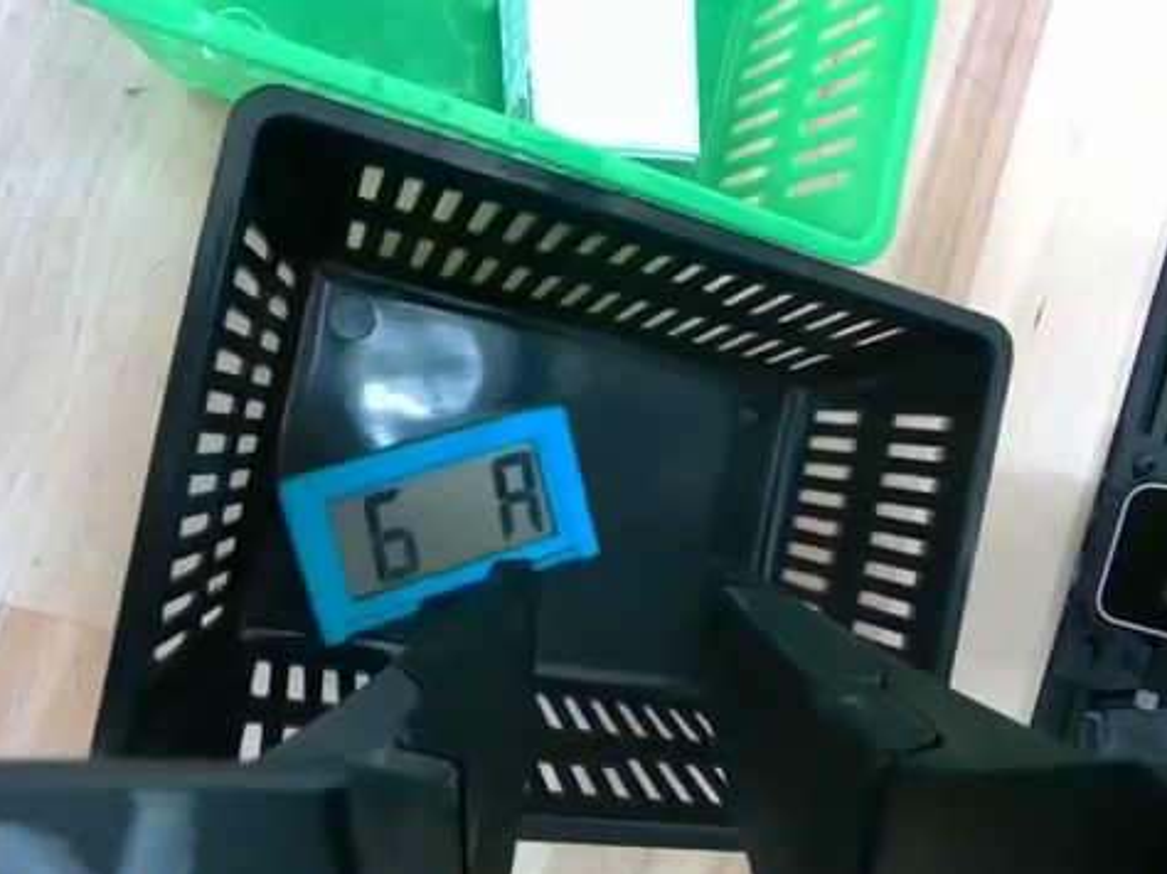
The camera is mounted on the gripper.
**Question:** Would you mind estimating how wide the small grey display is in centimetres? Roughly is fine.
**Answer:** 2

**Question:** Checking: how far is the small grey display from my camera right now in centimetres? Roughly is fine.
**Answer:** 17

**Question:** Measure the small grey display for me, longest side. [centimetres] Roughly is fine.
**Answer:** 4

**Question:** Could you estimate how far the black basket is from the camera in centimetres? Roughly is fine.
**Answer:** 19

